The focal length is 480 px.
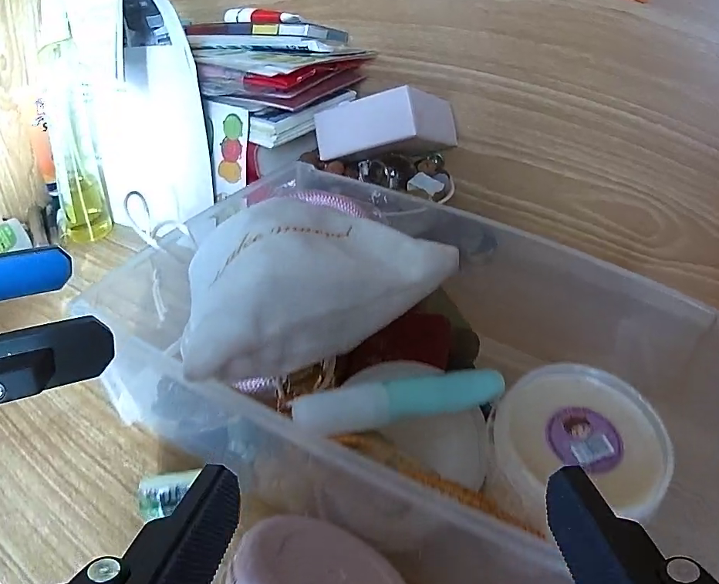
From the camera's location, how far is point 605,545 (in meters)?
0.07

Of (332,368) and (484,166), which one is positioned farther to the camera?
(484,166)

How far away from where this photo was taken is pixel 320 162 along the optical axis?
321mm

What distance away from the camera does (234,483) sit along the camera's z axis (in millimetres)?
110

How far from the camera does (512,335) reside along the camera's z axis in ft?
0.87

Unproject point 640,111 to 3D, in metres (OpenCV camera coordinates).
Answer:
(0.180, -0.125, 0.260)

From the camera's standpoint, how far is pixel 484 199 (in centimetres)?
35.2

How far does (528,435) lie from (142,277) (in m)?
0.17

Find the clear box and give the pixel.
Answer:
(659,524)

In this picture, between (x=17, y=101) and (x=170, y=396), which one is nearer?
(x=170, y=396)

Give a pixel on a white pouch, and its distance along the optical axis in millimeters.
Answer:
(283, 295), 159 millimeters

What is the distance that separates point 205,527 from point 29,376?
0.06 meters

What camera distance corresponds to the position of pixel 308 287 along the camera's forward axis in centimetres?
16.3

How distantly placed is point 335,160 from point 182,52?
12.6 centimetres

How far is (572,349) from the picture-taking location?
247 mm

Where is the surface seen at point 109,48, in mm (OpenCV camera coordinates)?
(-145, -145, 225)

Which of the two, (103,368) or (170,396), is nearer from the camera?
(103,368)

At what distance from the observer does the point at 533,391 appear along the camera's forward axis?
0.16 meters

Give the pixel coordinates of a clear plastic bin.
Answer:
(669,333)

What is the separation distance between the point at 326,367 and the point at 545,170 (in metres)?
0.23
